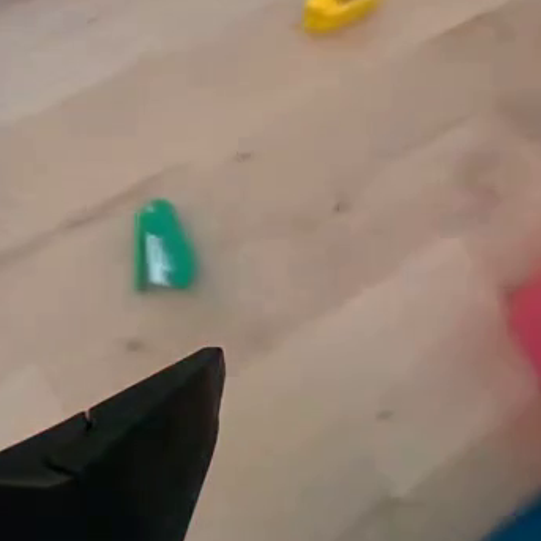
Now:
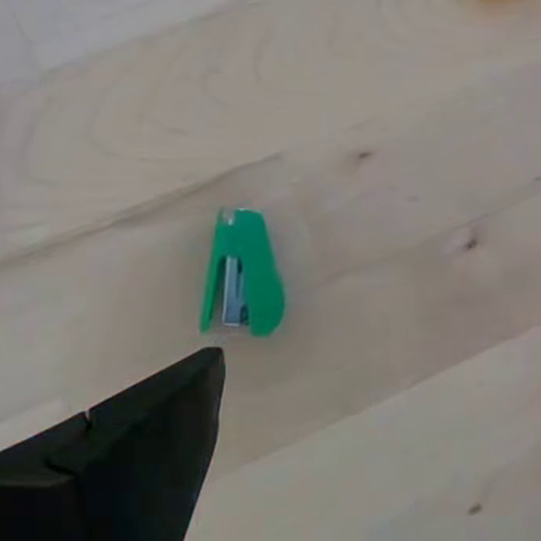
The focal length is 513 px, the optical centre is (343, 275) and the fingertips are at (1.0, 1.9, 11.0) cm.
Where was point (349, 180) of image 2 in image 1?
[236, 174]
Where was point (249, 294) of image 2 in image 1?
[168, 260]
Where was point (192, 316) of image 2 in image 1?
[127, 284]
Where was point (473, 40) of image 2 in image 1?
[316, 64]
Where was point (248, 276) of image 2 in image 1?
[165, 248]
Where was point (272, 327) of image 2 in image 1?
[190, 283]
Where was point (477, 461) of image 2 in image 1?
[376, 376]
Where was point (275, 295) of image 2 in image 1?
[189, 260]
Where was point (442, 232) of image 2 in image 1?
[314, 202]
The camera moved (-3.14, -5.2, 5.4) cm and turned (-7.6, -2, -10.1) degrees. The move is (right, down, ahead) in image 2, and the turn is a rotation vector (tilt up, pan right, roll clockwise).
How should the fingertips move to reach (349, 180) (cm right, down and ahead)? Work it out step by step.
In image 1: (236, 174)
Lens distortion: small
With the camera's turn undone = (236, 174) rotated by (7.6, 2, 10.1) degrees = (277, 86)
Shift in y = 86 - 180 = -94 px
Pixels from centre = 86 - 275 = -189 px
Depth = (focal length · move down - pixels from centre · move ahead) / shift = (513 · (-5.2) - (-189) · 5.4) / (-94) = (-2667.6 - (-1020.6)) / (-94) = -1647 / (-94) = 17.5 cm
Right of the camera = (x - centre x) · depth / focal length = (349 - 343) · 17.5 / 513 = 0.2 cm
Down from the camera = (y - centre y) · depth / focal length = (180 - 275) · 17.5 / 513 = -3.2 cm
From the fingertips = (right, down, depth) - fingertips = (0.2, -3.2, 17.5) - (1.0, 1.9, 11.0) = (-0.8, -5.1, 6.5) cm
Is that point where the fingertips would close? no
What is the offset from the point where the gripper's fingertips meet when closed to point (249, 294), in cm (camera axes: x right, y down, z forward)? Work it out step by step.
In image 1: (168, 260)
Lens distortion: small
With the camera's turn undone = (168, 260) rotated by (7.6, 2, 10.1) degrees = (196, 163)
Shift in y = 163 - 294 = -131 px
Pixels from centre = 163 - 275 = -112 px
Depth = (focal length · move down - pixels from centre · move ahead) / shift = (513 · (-5.2) - (-112) · 5.4) / (-131) = (-2667.6 - (-604.8)) / (-131) = -2062.8 / (-131) = 15.7 cm
Right of the camera = (x - centre x) · depth / focal length = (249 - 343) · 15.7 / 513 = -2.9 cm
Down from the camera = (y - centre y) · depth / focal length = (294 - 275) · 15.7 / 513 = 0.6 cm
From the fingertips = (right, down, depth) - fingertips = (-2.9, 0.6, 15.7) - (1.0, 1.9, 11.0) = (-3.9, -1.3, 4.7) cm
Is that point where the fingertips would close? no
